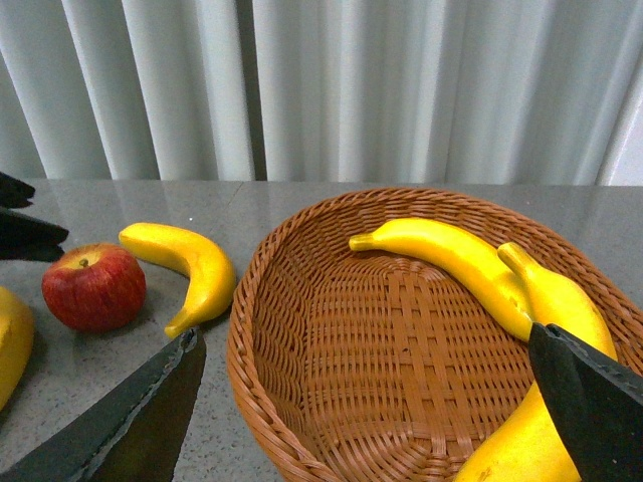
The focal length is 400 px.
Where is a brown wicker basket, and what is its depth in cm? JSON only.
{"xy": [372, 371], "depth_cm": 28.0}
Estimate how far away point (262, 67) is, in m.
0.557
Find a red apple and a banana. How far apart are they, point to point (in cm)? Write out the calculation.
Red apple: pixel (94, 286), depth: about 30.1 cm
Banana: pixel (175, 248), depth: about 38.6 cm
Gap in the image plane: about 4.1 cm
Depth gap = 38.6 - 30.1 = 8.5 cm
Straight-line distance = sqrt(gap in the image plane^2 + depth gap^2) = sqrt(4.1^2 + 8.5^2) = 9.4 cm
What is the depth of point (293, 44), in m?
0.556
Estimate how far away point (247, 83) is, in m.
0.583
